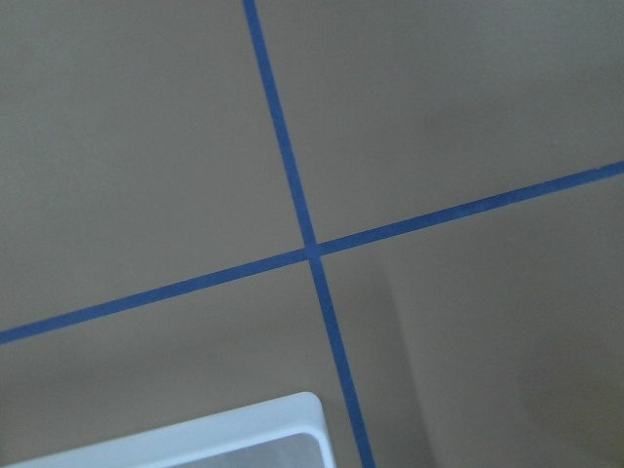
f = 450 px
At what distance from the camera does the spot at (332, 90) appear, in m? about 0.366m
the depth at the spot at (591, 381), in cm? about 34.7cm
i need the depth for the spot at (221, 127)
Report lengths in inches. about 14.5in
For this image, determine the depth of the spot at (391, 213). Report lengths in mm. about 359mm
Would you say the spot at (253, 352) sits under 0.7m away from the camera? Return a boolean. true
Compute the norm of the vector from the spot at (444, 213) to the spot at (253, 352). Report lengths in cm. about 18.6cm
